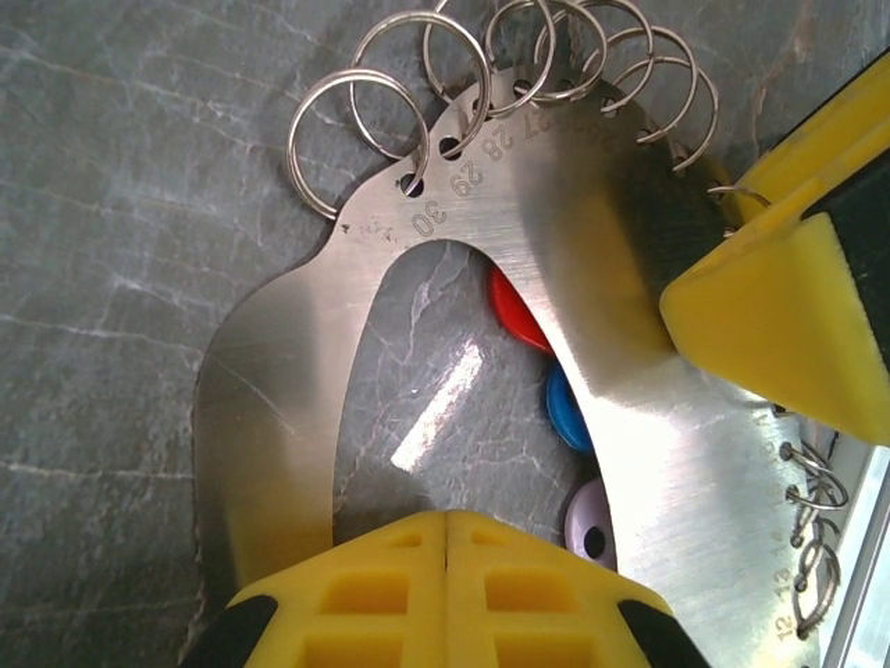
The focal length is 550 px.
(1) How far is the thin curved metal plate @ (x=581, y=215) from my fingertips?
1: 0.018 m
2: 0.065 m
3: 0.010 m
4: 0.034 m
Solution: 2
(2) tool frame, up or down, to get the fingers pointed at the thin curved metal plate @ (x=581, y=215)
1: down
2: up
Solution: 2
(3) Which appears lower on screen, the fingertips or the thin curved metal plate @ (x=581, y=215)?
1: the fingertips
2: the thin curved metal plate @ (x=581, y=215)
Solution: 1
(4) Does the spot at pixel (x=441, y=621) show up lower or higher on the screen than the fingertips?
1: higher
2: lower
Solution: 2
